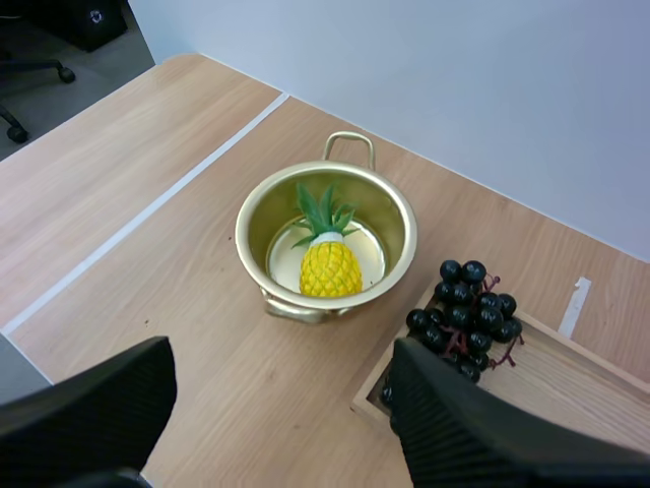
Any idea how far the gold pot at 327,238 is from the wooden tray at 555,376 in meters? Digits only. 0.238
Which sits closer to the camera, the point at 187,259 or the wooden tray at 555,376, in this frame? wooden tray at 555,376
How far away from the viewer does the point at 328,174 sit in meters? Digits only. 0.402
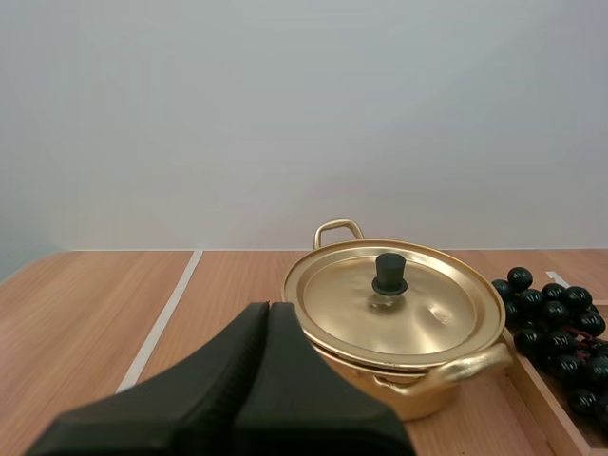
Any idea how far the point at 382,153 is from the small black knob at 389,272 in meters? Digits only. 0.213
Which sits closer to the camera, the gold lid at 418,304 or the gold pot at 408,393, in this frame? gold pot
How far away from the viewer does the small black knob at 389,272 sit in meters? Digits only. 0.276
